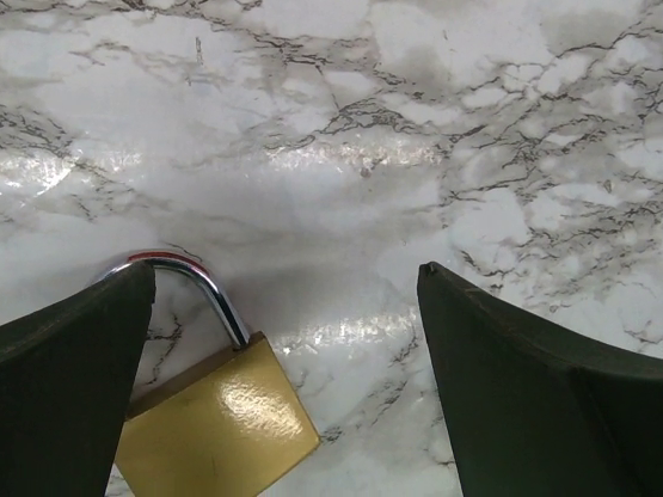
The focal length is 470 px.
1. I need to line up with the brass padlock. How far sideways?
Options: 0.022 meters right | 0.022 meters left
0.022 meters left
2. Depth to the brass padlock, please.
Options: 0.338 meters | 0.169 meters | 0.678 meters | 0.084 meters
0.169 meters
